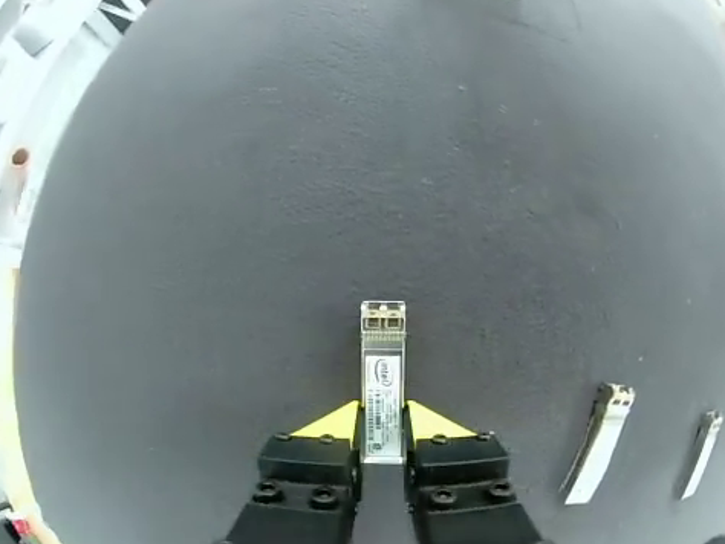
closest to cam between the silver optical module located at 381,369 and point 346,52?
silver optical module located at 381,369
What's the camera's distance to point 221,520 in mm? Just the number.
103
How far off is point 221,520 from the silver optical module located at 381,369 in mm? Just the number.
108
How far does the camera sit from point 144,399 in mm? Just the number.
114
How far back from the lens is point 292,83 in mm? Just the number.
129
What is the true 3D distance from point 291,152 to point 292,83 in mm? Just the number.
39
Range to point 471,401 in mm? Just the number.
105
